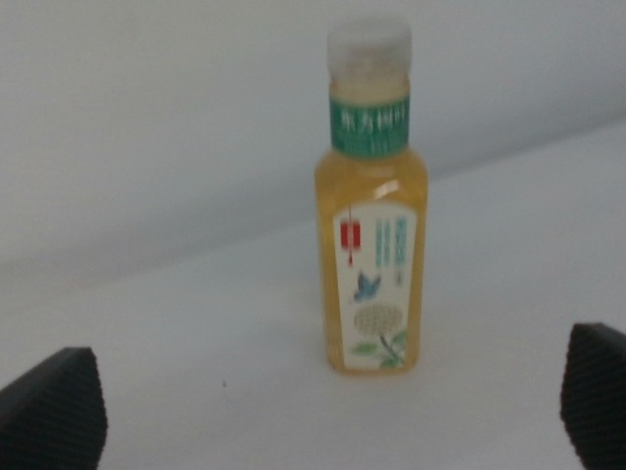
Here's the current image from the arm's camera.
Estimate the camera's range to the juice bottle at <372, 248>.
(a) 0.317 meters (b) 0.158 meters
(a)
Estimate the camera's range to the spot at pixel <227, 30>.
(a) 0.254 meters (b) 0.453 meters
(b)
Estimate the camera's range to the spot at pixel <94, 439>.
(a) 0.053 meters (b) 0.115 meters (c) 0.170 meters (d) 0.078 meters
(b)
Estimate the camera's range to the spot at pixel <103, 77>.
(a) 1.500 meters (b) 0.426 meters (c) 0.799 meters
(b)
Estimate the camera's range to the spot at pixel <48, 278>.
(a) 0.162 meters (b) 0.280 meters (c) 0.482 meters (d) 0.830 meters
(c)
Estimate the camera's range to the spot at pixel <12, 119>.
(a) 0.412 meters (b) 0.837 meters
(a)
